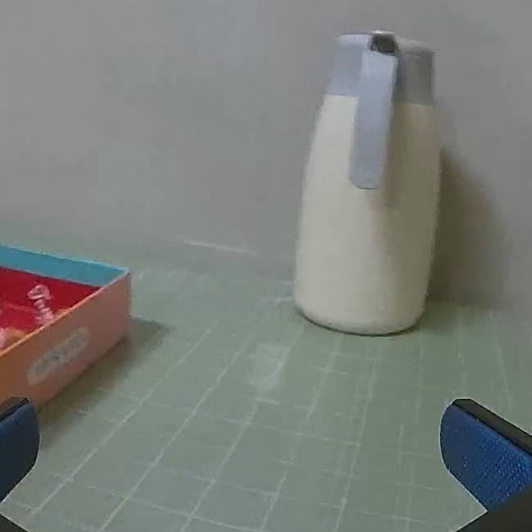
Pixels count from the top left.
Viewed in portrait after an anticlockwise quarter-turn, does the white thermos jug lie toward the top or bottom? Answer in JSON. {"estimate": "top"}
Which direction, right or left, would a camera pan that heads toward the white thermos jug? Answer in JSON. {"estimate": "right"}
